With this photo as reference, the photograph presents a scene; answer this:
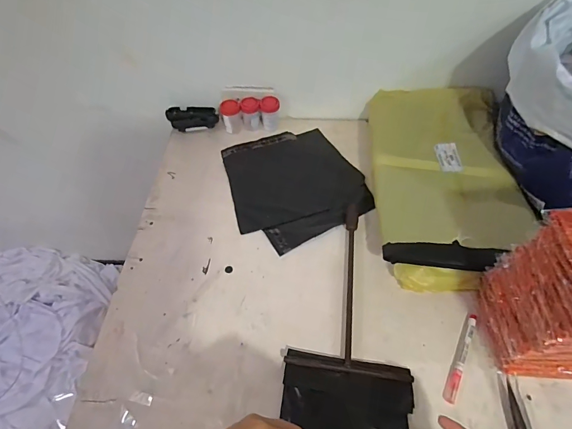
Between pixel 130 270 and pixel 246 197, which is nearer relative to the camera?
pixel 130 270

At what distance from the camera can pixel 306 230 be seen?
0.656m

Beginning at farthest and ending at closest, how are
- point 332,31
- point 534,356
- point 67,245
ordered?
point 67,245 > point 332,31 > point 534,356

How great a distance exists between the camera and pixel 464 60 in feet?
2.412

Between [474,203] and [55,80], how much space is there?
1.384 meters

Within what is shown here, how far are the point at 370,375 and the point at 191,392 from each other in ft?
0.846

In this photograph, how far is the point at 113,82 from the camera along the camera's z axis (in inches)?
59.26

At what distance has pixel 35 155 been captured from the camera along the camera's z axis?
4.275 feet

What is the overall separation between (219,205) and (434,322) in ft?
1.433

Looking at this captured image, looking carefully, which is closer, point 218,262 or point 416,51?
point 218,262

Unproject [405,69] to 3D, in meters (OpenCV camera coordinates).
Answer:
(0.265, -0.320, 0.783)

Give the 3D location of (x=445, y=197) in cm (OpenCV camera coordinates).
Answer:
(27.6, -2.9, 61.1)

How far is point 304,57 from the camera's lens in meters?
0.782

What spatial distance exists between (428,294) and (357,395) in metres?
0.200

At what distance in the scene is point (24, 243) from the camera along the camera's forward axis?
1.465 m

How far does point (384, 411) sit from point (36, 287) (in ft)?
4.834

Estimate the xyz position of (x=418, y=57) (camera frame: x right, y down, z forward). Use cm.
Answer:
(28.7, -34.0, 76.7)

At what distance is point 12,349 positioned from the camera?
123.6 centimetres

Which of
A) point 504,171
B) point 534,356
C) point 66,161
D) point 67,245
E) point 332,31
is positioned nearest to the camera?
point 534,356

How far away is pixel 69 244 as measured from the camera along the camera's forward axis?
1.638 m

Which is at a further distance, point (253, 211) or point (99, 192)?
point (99, 192)

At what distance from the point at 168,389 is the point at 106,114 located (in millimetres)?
1394

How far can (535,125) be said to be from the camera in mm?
553
